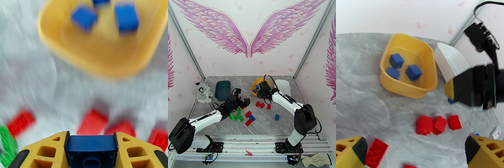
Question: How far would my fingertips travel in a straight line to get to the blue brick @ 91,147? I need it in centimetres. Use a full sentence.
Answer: The separation between the fingertips and the blue brick @ 91,147 measures 2.4 centimetres.

